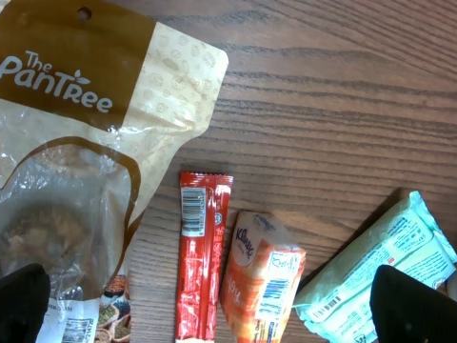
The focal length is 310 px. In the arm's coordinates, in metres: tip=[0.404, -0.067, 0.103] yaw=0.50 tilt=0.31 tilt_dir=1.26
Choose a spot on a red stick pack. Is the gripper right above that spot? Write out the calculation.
Red stick pack: pixel (204, 187)
Going straight down, the gripper lands at: (165, 184)
Gap right in the image ~ 0.023 m
Gap up in the image ~ 0.000 m
Image right, in the arm's axes = (cos(yaw), sin(yaw)) = (cos(0.50), sin(0.50)) = (0.878, 0.479)
Image up, in the arm's axes = (-sin(yaw), cos(yaw)) = (-0.479, 0.878)
Move = gap right * image right + gap up * image up = 0.023 * (0.878, 0.479) + 0.000 * (-0.479, 0.878) = (0.020, 0.011) m
Goal = tip + move = (0.404, -0.067) + (0.020, 0.011) = (0.424, -0.056) m
Distance to move = sqrt(0.020**2 + 0.011**2) = 0.023 m
Lined up (within 0.02 m)? 0.023 >= 0.02, so no
